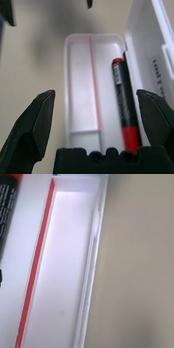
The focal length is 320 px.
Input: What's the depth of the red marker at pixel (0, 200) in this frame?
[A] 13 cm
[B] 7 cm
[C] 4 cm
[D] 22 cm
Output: D
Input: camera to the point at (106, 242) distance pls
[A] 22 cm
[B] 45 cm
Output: A
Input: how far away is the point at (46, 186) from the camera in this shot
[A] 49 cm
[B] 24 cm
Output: B
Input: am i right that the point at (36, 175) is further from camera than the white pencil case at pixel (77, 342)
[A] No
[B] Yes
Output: B
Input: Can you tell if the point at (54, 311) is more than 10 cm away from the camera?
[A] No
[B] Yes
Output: B
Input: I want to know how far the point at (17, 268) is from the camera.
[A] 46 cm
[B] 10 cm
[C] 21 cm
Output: C
